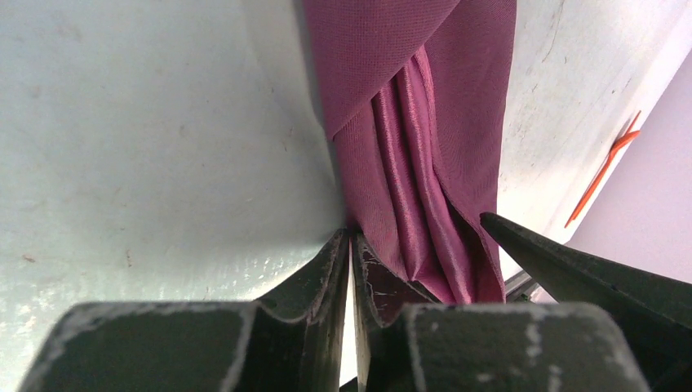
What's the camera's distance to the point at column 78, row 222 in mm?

78 mm

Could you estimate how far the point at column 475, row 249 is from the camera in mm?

188 mm

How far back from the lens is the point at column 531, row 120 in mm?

242 mm

